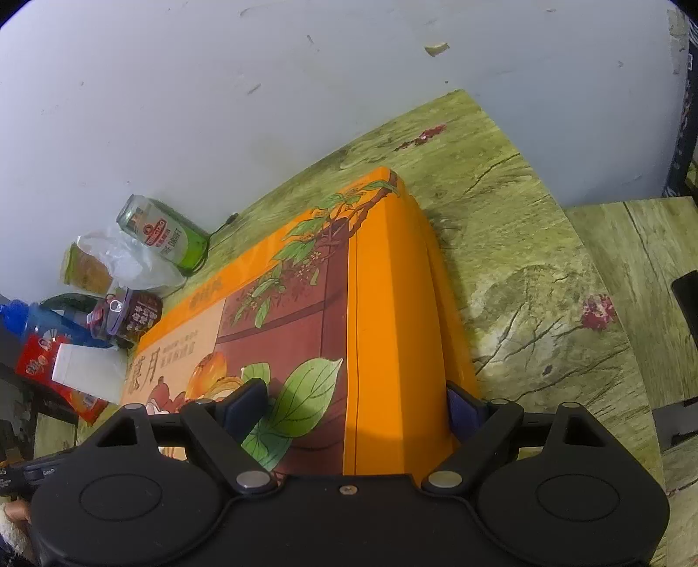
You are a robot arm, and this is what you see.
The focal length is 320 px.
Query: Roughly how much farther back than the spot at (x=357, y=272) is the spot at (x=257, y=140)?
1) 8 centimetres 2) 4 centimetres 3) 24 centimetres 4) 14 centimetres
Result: 3)
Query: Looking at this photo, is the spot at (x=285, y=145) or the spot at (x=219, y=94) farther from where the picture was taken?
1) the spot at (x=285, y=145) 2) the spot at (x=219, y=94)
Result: 1)
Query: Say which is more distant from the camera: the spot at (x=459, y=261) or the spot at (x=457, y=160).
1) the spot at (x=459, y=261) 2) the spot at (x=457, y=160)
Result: 2)
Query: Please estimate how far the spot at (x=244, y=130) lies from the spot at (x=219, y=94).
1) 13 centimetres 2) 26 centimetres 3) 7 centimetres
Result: 3)
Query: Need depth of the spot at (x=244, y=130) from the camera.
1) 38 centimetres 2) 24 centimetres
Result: 1)
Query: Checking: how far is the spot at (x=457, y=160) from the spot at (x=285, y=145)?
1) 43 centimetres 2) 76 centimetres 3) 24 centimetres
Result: 3)
